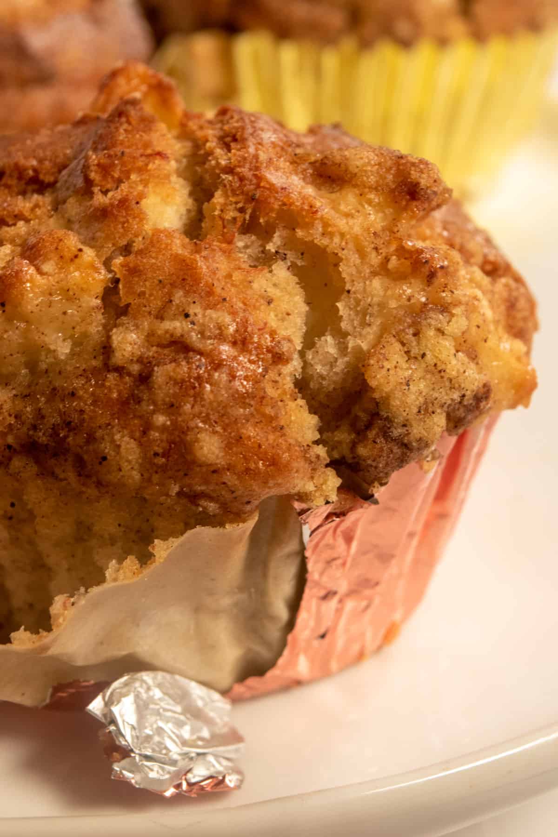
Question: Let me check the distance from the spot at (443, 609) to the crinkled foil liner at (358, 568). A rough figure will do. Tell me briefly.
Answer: Around 2 cm, point to point.

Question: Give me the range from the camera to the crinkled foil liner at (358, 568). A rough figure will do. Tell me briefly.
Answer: 16 cm or so.

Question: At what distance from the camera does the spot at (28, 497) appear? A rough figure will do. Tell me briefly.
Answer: 14 cm or so.

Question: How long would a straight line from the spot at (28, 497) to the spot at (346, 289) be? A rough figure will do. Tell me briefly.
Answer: Best guess: 4 cm.

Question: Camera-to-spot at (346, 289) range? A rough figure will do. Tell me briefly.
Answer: Around 14 cm.

